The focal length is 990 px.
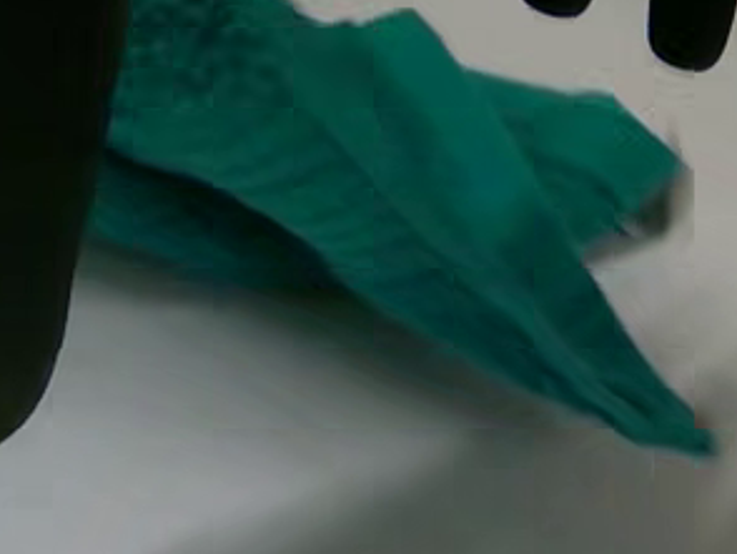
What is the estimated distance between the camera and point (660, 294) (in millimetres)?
372

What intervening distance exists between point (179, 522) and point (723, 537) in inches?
6.14

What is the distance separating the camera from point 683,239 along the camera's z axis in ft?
1.324

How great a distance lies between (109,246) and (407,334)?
0.104 m

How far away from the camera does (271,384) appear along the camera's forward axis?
30.8 centimetres

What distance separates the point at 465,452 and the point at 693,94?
0.939 feet

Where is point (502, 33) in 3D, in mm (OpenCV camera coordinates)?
(72, -128, 534)

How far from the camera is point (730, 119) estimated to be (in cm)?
48.3

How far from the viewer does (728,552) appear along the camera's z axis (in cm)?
27.4

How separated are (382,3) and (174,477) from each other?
344mm

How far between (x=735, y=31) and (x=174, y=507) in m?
0.437

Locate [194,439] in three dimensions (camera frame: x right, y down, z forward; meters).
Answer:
(-0.049, 0.047, 0.291)

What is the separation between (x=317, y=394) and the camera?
12.07 inches

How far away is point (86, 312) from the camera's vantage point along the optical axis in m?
0.326

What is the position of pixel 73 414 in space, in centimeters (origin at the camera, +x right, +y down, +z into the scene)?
(-8.3, 4.0, 29.7)

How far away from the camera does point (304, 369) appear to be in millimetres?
313

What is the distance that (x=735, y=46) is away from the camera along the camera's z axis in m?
0.542

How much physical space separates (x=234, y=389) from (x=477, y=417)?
0.074m
